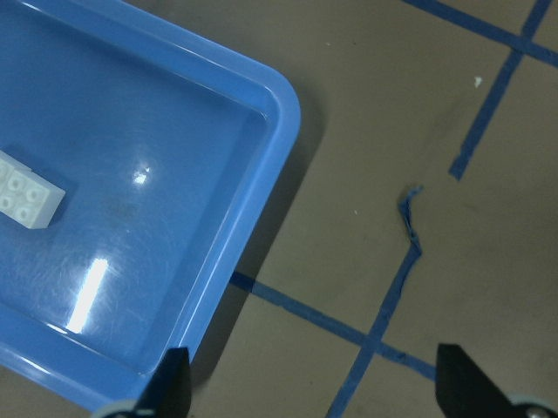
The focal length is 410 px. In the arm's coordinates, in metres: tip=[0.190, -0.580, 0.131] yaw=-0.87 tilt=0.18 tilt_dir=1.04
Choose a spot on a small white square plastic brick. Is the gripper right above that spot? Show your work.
Small white square plastic brick: pixel (30, 199)
Where the gripper would land: (310, 299)
Gap right in the picture ≈ -0.198 m
Gap up in the picture ≈ 0.077 m
Picture right, in the arm's axes = (cos(yaw), sin(yaw)) = (cos(-0.87), sin(-0.87)) = (0.645, -0.764)
Picture up, in the arm's axes = (-sin(yaw), cos(yaw)) = (0.764, 0.645)
Move = gap right · picture right + gap up · picture up = -0.198 · (0.645, -0.764) + 0.077 · (0.764, 0.645) = (-0.069, 0.201) m
Target = tip + move = (0.190, -0.580) + (-0.069, 0.201) = (0.121, -0.379) m
Distance to move = √((-0.069)² + 0.201²) = 0.213 m
Lined up (within 0.02 m)? 0.213 ≥ 0.02, so no
